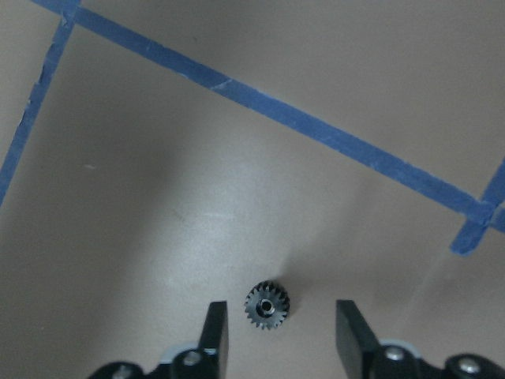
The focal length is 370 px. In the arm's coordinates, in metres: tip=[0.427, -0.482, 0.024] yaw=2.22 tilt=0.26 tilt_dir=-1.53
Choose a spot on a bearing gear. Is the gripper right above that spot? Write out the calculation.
Bearing gear: at (267, 302)
Spot straight below the gripper: (287, 306)
Gap right in the picture ≈ -0.010 m
Gap up in the picture ≈ 0.003 m
Picture right, in the arm's axes = (cos(yaw), sin(yaw)) = (cos(2.22), sin(2.22)) = (-0.605, 0.797)
Picture up, in the arm's axes = (-sin(yaw), cos(yaw)) = (-0.797, -0.605)
Move = gap right × picture right + gap up × picture up = -0.010 × (-0.605, 0.797) + 0.003 × (-0.797, -0.605) = (0.004, -0.010) m
New position = tip + move = (0.427, -0.482) + (0.004, -0.010) = (0.431, -0.492) m
Distance to move = √(0.004² + (-0.010)²) = 0.011 m
Lined up (within 0.02 m)? 0.011 < 0.02, so yes
